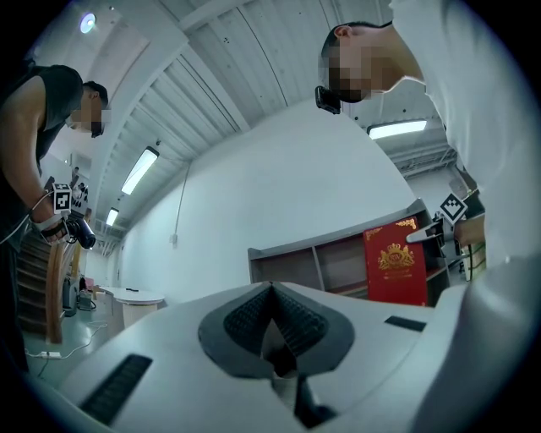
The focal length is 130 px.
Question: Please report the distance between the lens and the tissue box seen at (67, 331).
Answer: I can't see the tissue box here.

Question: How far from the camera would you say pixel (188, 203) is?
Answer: 131.0 cm

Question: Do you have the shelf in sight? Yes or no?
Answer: yes

